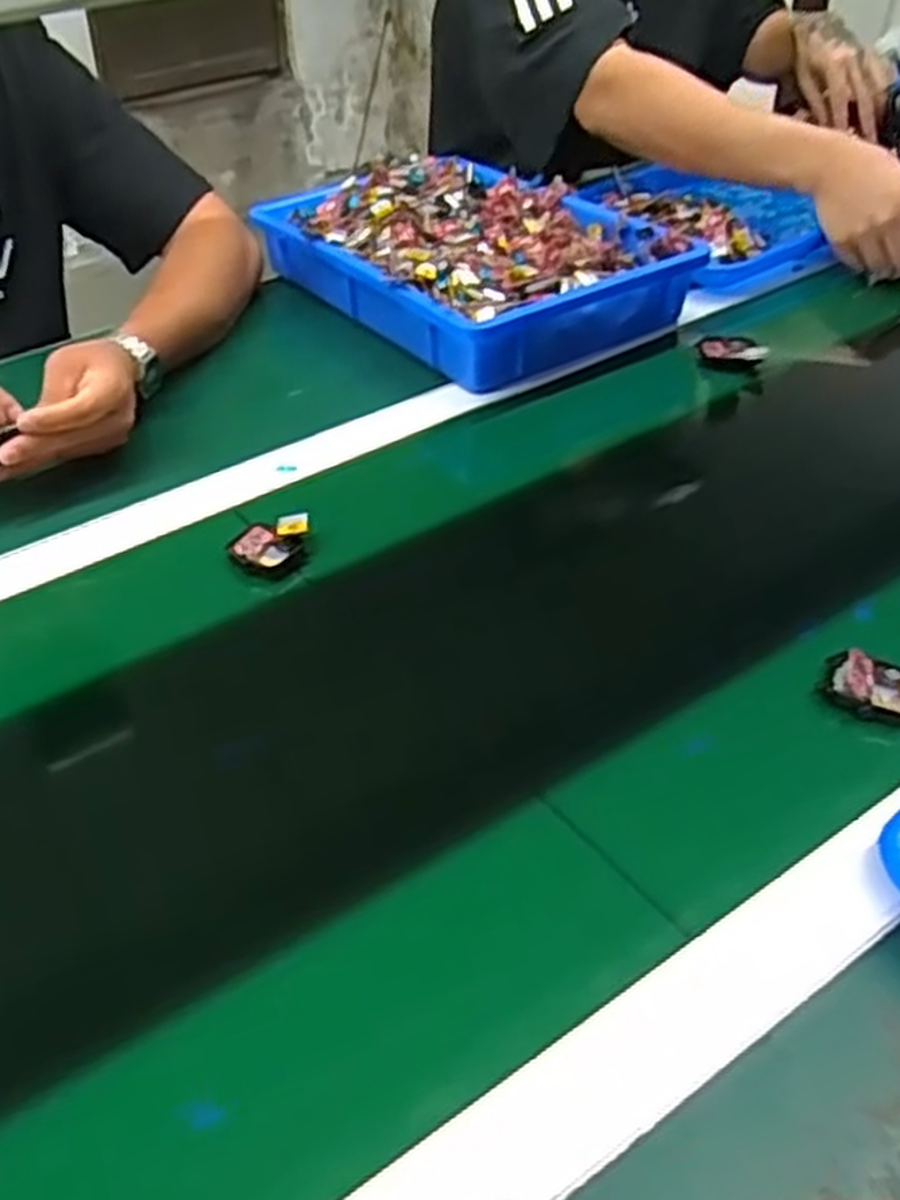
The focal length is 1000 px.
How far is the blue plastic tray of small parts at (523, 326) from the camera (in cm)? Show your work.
Opposite edges: (255, 229), (709, 252)
Real size ≈ 41.0 cm
Size in pixels = sqrt((709 - 255)^2 + (252 - 229)^2) = 455 px
Depth = focal length * real size / size in pixels = 1000 * 41.0 / 455 = 90.1 cm
